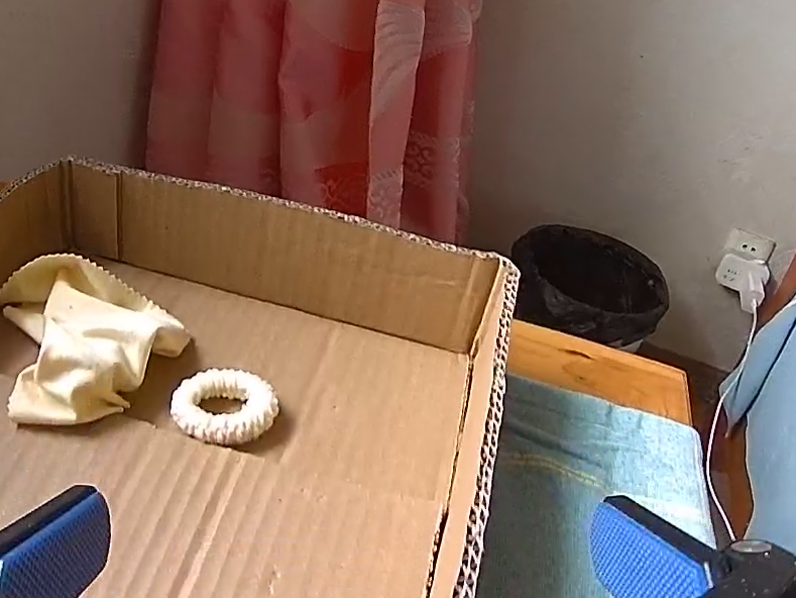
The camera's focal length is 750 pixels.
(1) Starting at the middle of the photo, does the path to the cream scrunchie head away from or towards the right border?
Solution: Away from
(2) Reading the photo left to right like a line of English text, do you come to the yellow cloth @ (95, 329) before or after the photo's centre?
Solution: Before
